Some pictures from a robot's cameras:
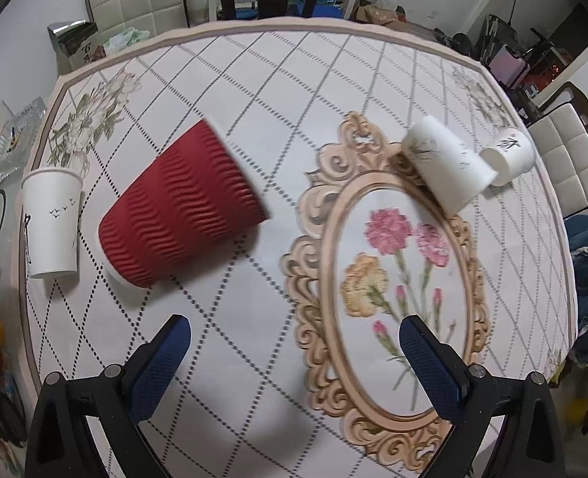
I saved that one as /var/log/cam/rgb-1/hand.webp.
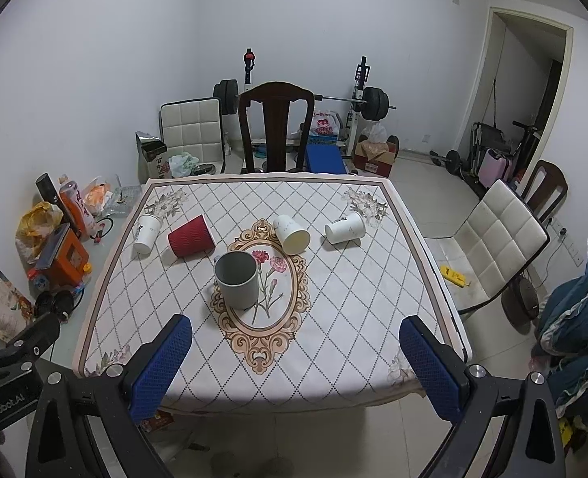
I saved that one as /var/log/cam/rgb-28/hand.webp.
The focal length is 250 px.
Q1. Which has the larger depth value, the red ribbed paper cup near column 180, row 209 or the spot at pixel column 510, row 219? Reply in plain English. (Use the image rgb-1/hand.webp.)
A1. The farther one is the spot at pixel column 510, row 219.

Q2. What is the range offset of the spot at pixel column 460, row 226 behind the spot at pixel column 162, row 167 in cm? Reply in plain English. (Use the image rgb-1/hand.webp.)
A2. That's about 10.3 cm.

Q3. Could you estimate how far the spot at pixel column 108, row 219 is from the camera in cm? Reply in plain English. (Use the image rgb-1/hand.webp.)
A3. Roughly 12.8 cm.

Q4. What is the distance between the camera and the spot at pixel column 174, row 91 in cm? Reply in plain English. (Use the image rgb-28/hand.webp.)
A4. 140.6 cm, roughly.

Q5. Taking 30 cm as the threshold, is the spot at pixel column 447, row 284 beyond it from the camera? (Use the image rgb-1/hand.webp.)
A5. no

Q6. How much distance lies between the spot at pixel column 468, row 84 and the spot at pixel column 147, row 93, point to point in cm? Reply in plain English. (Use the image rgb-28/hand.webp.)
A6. Best guess: 315.5 cm.

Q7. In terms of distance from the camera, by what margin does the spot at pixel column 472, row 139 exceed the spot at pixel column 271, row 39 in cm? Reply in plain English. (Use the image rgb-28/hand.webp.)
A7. Something like 65.3 cm.

